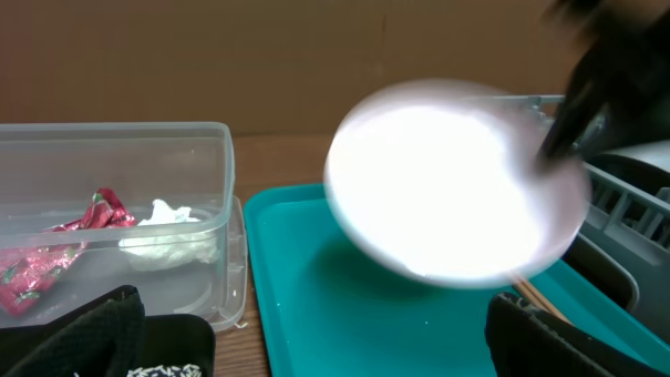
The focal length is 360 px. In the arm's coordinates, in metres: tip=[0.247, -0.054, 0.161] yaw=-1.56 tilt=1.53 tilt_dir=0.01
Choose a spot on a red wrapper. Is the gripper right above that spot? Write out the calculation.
Red wrapper: pixel (23, 271)
Going straight down, the gripper lands: below the image
Error right in the image ≈ -0.215 m
Error up in the image ≈ 0.137 m
Image right, in the arm's axes = (cos(yaw), sin(yaw)) = (cos(-1.56), sin(-1.56)) = (0.011, -1.000)
Image up, in the arm's axes = (-sin(yaw), cos(yaw)) = (1.000, 0.011)
Move = error right * image right + error up * image up = -0.215 * (0.011, -1.000) + 0.137 * (1.000, 0.011) = (0.135, 0.217) m
New position = tip + move = (0.247, -0.054) + (0.135, 0.217) = (0.382, 0.163) m
Distance to move = sqrt(0.135^2 + 0.217^2) = 0.256 m
Lined up (within 0.02 m)? 0.256 >= 0.02, so no
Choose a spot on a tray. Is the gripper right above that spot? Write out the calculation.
Tray: pixel (356, 322)
Going straight down, the gripper lands: below the image
Error right in the image ≈ 0.046 m
Error up in the image ≈ 0.138 m
Image right, in the arm's axes = (cos(yaw), sin(yaw)) = (cos(-1.56), sin(-1.56)) = (0.011, -1.000)
Image up, in the arm's axes = (-sin(yaw), cos(yaw)) = (1.000, 0.011)
Move = error right * image right + error up * image up = 0.046 * (0.011, -1.000) + 0.138 * (1.000, 0.011) = (0.139, -0.044) m
New position = tip + move = (0.247, -0.054) + (0.139, -0.044) = (0.386, -0.098) m
Distance to move = sqrt(0.139^2 + (-0.044)^2) = 0.146 m
Lined up (within 0.02 m)? 0.146 >= 0.02, so no
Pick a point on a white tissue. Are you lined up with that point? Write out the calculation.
White tissue: pixel (158, 253)
Going straight down, the gripper lands: below the image
Error right in the image ≈ -0.105 m
Error up in the image ≈ 0.131 m
Image right, in the arm's axes = (cos(yaw), sin(yaw)) = (cos(-1.56), sin(-1.56)) = (0.011, -1.000)
Image up, in the arm's axes = (-sin(yaw), cos(yaw)) = (1.000, 0.011)
Move = error right * image right + error up * image up = -0.105 * (0.011, -1.000) + 0.131 * (1.000, 0.011) = (0.130, 0.106) m
New position = tip + move = (0.247, -0.054) + (0.130, 0.106) = (0.377, 0.052) m
Distance to move = sqrt(0.130^2 + 0.106^2) = 0.168 m
Lined up (within 0.02 m)? 0.168 >= 0.02, so no
